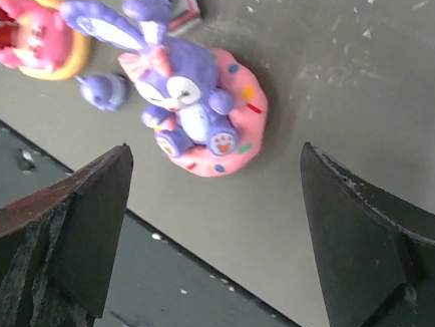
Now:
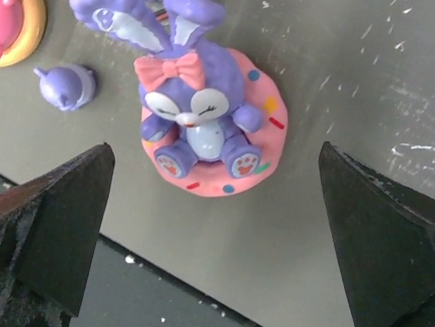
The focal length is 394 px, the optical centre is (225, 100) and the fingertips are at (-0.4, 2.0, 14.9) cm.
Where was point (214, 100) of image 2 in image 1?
[185, 86]
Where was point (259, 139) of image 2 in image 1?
[237, 122]
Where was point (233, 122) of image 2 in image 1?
[210, 107]
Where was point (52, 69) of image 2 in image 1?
[90, 77]
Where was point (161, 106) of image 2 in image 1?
[151, 95]
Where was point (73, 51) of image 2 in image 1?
[112, 64]
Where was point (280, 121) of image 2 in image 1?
[257, 107]
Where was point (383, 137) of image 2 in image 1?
[355, 120]
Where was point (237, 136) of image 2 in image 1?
[220, 121]
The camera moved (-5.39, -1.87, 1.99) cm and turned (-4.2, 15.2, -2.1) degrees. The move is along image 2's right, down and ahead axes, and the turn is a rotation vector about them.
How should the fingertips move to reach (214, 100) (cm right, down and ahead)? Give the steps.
In image 1: (185, 86)
Lens distortion: small
Without the rotation = (185, 86) rotated by (4.2, -15.2, 2.1) degrees = (74, 51)
Disparity in x = 74 - 214 = -140 px
Pixels from centre = 74 - 225 = -151 px
Depth = (focal length * move right - pixels from centre * move ahead) / disparity = (394 * (-5.39) - (-151) * 1.99) / (-140) = (-2123.66 - (-300.49)) / (-140) = -1823.17 / (-140) = 13.0 cm
Right of the camera = (x - centre x) * depth / focal length = (214 - 225) * 13.0 / 394 = -0.4 cm
Down from the camera = (y - centre y) * depth / focal length = (100 - 100) * 13.0 / 394 = 0.0 cm
From the fingertips = (right, down, depth) - fingertips = (-0.4, 0.0, 13.0) - (-0.4, 2.0, 14.9) = (0.0, -2.0, -1.9) cm
Between the fingers? no
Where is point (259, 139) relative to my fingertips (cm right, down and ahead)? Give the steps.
In image 1: (237, 122)
Lens distortion: small
Without the rotation = (237, 122) rotated by (4.2, -15.2, 2.1) degrees = (130, 92)
Disparity in x = 130 - 259 = -129 px
Pixels from centre = 130 - 225 = -95 px
Depth = (focal length * move right - pixels from centre * move ahead) / disparity = (394 * (-5.39) - (-95) * 1.99) / (-129) = (-2123.66 - (-189.05)) / (-129) = -1934.61 / (-129) = 15.0 cm
Right of the camera = (x - centre x) * depth / focal length = (259 - 225) * 15.0 / 394 = 1.3 cm
Down from the camera = (y - centre y) * depth / focal length = (139 - 100) * 15.0 / 394 = 1.5 cm
From the fingertips = (right, down, depth) - fingertips = (1.3, 1.5, 15.0) - (-0.4, 2.0, 14.9) = (1.7, -0.5, 0.1) cm
Between the fingers? yes
